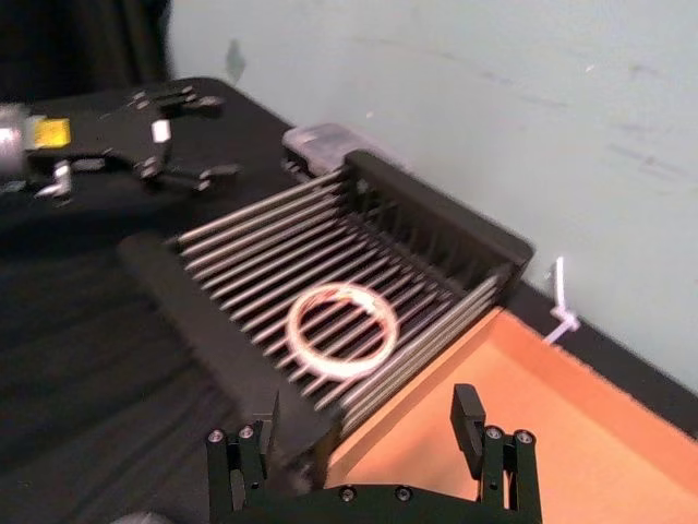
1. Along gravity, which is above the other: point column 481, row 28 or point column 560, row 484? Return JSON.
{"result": "point column 481, row 28"}
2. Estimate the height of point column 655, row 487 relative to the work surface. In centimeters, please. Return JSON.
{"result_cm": 0.0}
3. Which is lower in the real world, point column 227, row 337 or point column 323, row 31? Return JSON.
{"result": "point column 227, row 337"}
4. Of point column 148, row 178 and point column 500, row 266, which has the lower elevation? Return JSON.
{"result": "point column 500, row 266"}
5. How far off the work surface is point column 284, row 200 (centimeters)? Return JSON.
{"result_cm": 7.1}
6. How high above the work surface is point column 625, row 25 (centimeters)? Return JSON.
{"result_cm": 24.0}
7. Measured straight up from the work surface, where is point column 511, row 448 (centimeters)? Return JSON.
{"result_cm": 17.3}
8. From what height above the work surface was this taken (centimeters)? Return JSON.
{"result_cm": 30.2}
